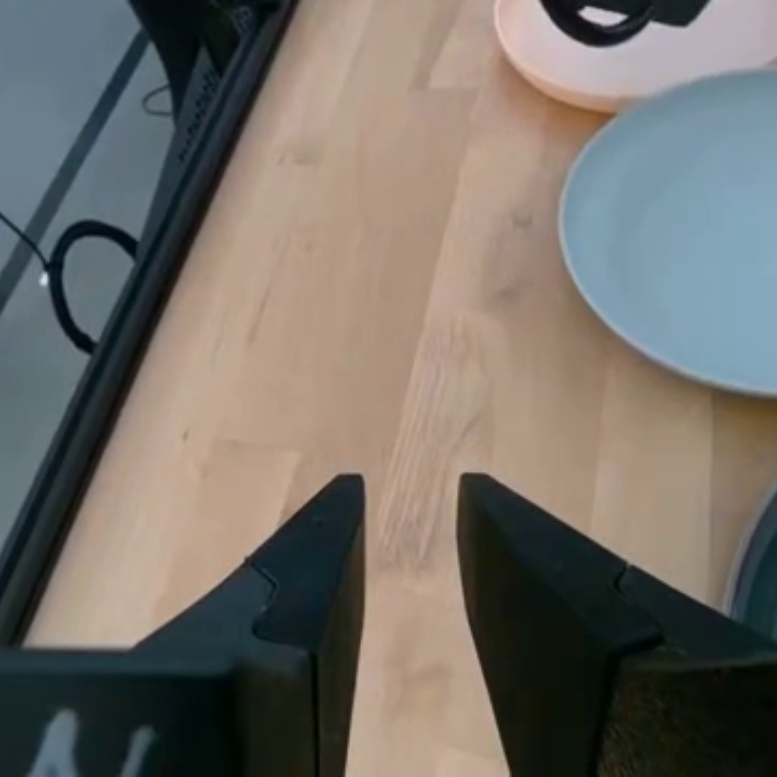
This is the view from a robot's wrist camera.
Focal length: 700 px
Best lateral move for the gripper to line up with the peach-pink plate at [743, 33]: right.
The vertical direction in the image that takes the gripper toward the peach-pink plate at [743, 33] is up.
